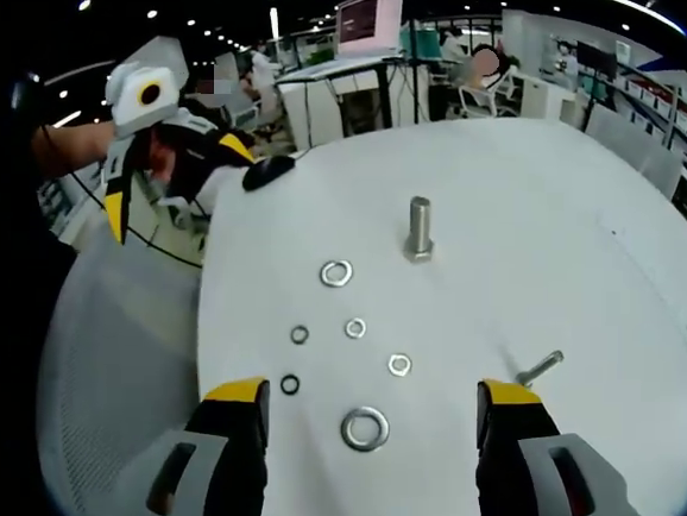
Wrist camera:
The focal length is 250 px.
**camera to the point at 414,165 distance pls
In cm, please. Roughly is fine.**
39 centimeters

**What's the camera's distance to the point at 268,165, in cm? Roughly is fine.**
43 centimeters

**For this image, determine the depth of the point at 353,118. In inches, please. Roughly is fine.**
89 inches

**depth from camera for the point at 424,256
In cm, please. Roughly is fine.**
25 centimeters

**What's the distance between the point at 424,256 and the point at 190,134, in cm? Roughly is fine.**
28 centimeters

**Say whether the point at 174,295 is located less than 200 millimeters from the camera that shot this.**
No

